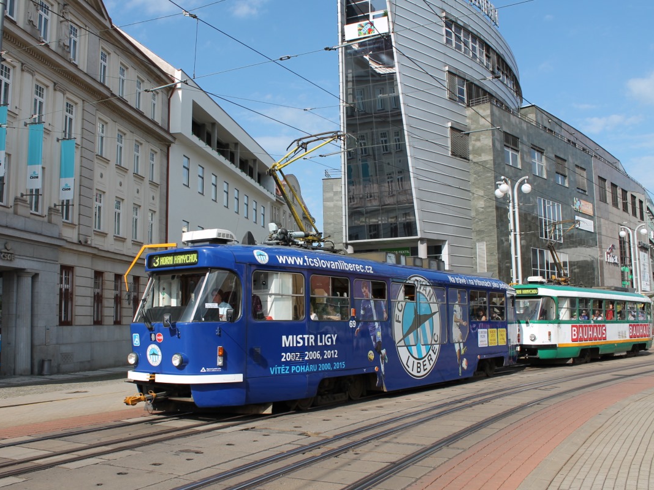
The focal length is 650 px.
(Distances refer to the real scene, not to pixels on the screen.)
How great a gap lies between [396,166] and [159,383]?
1323 inches

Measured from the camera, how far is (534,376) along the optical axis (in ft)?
58.5

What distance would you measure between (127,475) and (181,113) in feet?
83.7

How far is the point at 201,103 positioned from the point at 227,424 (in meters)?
25.7

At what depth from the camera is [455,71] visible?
45673 mm

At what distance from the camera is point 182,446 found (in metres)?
7.77

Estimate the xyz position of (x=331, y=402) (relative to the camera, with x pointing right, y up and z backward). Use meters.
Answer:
(0.08, -2.87, -11.77)

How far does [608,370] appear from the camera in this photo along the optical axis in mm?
20065

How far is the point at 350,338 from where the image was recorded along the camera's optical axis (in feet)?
38.4

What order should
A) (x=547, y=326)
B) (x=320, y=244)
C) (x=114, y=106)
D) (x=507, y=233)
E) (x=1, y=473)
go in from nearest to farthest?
(x=1, y=473) < (x=320, y=244) < (x=547, y=326) < (x=114, y=106) < (x=507, y=233)

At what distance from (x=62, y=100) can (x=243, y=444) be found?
17.8 meters

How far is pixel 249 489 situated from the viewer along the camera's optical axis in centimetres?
588

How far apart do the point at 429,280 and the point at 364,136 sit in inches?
1127

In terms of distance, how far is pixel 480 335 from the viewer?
16.5 m

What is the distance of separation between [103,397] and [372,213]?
30960mm

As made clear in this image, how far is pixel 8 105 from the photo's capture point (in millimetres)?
19330

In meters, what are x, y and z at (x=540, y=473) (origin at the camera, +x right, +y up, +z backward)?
(2.13, -2.28, -6.47)

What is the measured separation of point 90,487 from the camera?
5.93m

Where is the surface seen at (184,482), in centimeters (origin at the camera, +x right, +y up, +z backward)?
(-134, -224, -605)

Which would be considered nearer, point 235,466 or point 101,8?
point 235,466

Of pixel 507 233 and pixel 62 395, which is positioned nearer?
pixel 62 395

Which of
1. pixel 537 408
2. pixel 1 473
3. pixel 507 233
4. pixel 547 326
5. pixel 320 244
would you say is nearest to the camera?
pixel 1 473

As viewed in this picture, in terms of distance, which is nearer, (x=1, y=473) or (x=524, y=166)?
(x=1, y=473)
